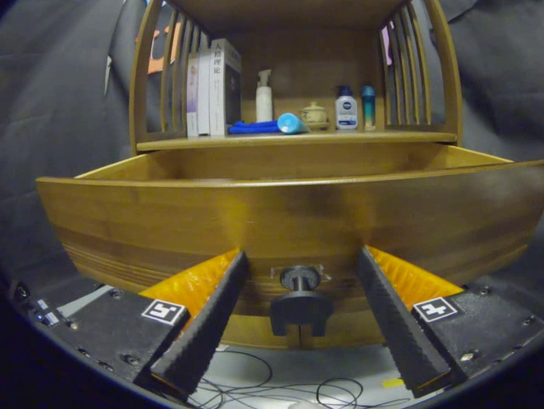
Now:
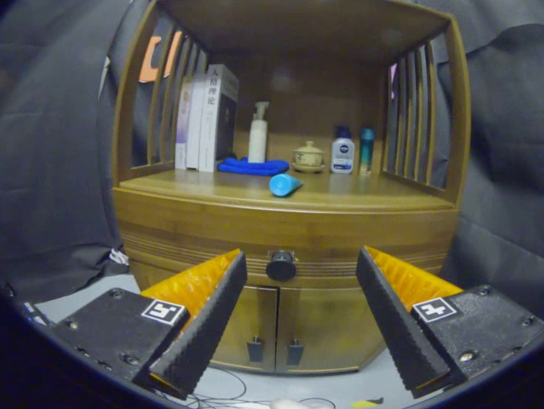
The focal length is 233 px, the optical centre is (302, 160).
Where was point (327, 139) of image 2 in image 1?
[329, 99]
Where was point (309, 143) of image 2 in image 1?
[313, 103]
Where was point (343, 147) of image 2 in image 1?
[346, 104]
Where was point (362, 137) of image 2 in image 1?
[363, 94]
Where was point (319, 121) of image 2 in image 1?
[320, 84]
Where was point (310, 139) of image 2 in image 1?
[314, 100]
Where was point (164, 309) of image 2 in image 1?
on the gripper
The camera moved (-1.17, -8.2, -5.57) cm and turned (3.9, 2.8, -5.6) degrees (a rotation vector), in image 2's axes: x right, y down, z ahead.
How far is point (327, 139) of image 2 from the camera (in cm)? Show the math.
Match in image 1: (329, 99)
Lens distortion: too large to triangulate
Depth by eye ~ 70.9 cm
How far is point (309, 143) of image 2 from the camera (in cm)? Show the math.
Match in image 1: (313, 103)
Lens distortion: too large to triangulate
Depth by eye ~ 68.7 cm
